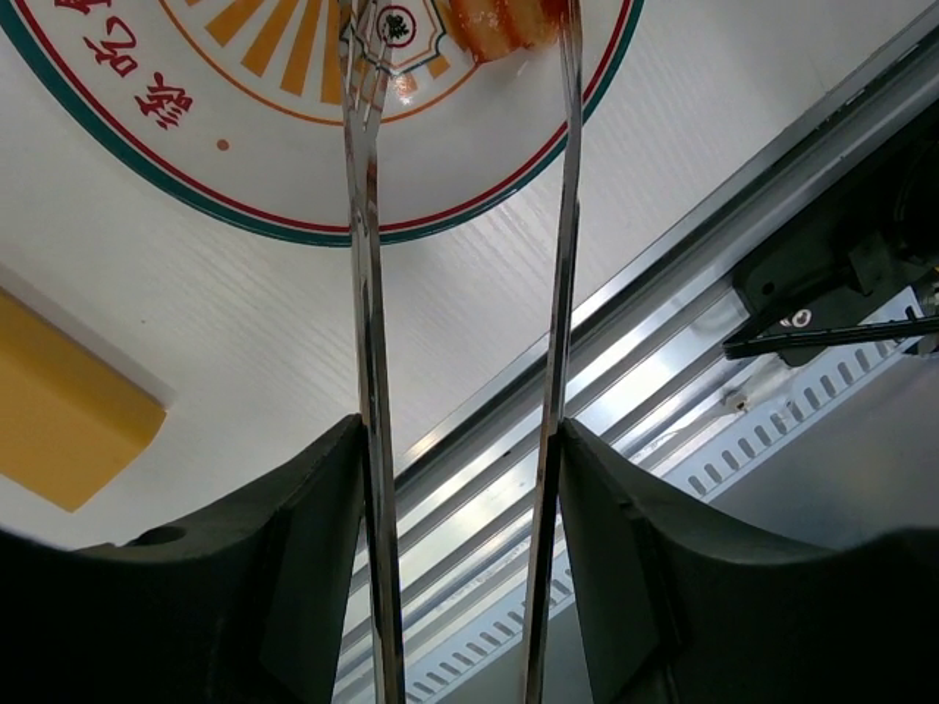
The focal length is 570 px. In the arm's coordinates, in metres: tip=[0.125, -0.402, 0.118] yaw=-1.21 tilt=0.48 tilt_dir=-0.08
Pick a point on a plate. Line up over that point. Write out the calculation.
Plate: at (295, 206)
Going straight down, the gripper lands at: (413, 300)
Offset right in the image ≈ -0.043 m
Offset up in the image ≈ 0.043 m
Image right, in the arm's axes = (cos(yaw), sin(yaw)) = (cos(-1.21), sin(-1.21)) = (0.353, -0.936)
Image up, in the arm's axes = (-sin(yaw), cos(yaw)) = (0.936, 0.353)
Move = offset right × image right + offset up × image up = -0.043 × (0.353, -0.936) + 0.043 × (0.936, 0.353) = (0.025, 0.055) m
Goal = tip + move = (0.125, -0.402) + (0.025, 0.055) = (0.150, -0.347) m
Distance to move = √(0.025² + 0.055²) = 0.060 m
Lined up before the move (within 0.02 m)? 0.060 ≥ 0.02, so no
